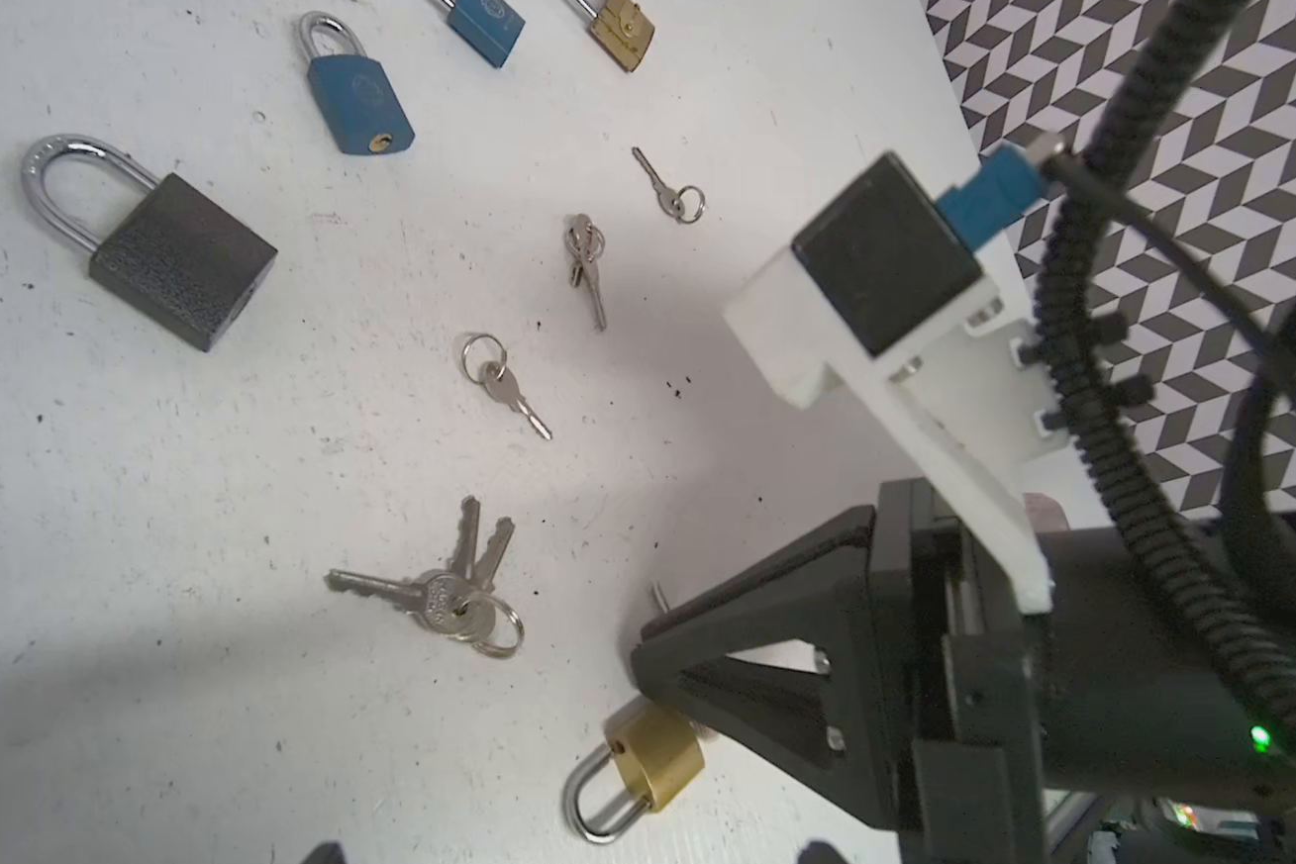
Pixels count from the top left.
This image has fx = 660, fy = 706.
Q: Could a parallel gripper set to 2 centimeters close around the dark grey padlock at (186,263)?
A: No.
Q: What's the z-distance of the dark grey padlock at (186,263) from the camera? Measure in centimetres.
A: Approx. 15.9 centimeters.
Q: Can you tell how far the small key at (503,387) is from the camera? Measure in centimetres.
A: Approx. 21.5 centimeters.
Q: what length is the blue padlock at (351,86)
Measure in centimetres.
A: Approx. 4.9 centimeters.
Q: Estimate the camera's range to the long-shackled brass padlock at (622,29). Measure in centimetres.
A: Approx. 29.4 centimeters.
